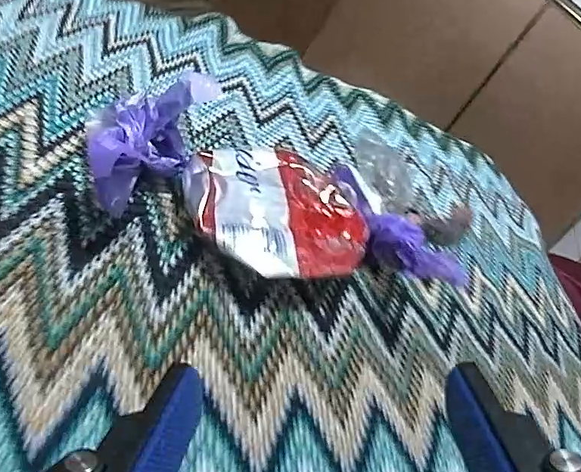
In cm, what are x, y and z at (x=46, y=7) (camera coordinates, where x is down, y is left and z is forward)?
(-18.7, 20.3, 31.0)

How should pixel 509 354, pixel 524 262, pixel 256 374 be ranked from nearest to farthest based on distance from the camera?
pixel 256 374, pixel 509 354, pixel 524 262

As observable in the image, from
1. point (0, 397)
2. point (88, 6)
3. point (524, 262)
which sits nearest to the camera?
point (0, 397)

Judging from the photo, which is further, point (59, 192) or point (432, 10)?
point (432, 10)

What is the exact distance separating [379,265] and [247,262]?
11.0 centimetres

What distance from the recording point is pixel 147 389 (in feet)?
0.56

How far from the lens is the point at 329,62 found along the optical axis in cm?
124.3

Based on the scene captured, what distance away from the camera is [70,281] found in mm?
183

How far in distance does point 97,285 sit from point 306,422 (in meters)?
0.11

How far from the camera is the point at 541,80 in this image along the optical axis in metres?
1.01

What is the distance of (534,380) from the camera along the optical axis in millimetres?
287

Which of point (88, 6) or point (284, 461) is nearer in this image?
point (284, 461)

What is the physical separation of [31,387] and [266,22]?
3.005ft

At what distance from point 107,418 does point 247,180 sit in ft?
0.46

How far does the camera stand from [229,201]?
22.8 centimetres

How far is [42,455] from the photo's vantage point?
13.1 centimetres

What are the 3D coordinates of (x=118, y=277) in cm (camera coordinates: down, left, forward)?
(1.8, 7.7, 19.7)

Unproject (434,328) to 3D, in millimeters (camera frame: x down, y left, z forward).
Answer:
(58, -89, 276)

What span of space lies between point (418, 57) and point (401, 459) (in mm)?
1127

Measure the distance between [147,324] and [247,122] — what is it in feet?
0.62

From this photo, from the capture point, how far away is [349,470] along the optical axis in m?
0.18

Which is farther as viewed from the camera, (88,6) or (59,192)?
(88,6)

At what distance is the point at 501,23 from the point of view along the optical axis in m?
0.99
